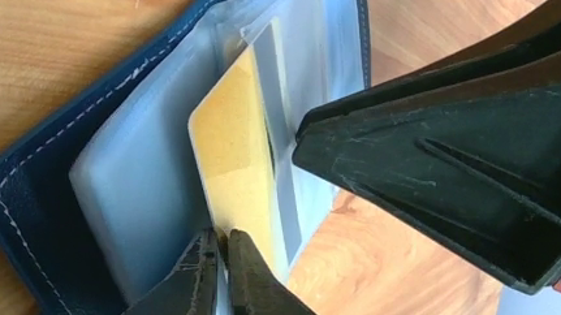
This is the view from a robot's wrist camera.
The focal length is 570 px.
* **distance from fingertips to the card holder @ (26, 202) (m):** 0.054
